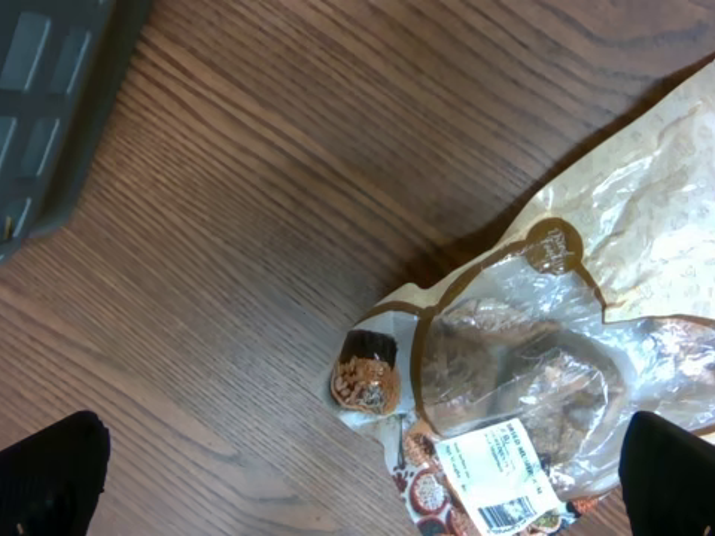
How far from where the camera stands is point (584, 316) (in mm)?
193

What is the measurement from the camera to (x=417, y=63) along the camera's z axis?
208mm

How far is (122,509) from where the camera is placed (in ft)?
0.961

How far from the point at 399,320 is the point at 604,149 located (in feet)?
0.344

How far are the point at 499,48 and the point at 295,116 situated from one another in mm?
93

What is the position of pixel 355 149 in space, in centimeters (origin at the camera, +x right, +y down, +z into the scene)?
(-0.1, -5.4, 22.0)

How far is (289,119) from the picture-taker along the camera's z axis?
0.734 ft

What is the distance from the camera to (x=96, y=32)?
188 mm

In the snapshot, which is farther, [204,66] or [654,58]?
[204,66]

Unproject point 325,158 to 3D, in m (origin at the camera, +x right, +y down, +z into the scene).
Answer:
(-0.015, -0.051, 0.224)

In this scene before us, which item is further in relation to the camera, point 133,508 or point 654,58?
point 133,508

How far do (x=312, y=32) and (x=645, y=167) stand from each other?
14.8cm

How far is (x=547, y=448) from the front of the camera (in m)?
0.204

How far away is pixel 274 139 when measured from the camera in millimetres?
227

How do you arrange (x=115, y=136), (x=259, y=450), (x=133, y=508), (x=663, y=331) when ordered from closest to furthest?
(x=663, y=331) → (x=115, y=136) → (x=259, y=450) → (x=133, y=508)

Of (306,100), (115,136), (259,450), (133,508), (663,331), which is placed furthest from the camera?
(133,508)

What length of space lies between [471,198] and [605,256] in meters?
0.060

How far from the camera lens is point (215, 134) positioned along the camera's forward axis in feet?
0.761

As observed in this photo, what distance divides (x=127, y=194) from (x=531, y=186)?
0.197 metres

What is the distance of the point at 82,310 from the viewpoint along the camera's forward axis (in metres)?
0.268

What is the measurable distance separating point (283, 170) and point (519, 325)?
12.7 centimetres

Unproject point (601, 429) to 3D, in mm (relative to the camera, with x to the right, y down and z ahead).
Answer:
(101, 67, 200)

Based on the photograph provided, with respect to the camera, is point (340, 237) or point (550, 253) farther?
point (340, 237)
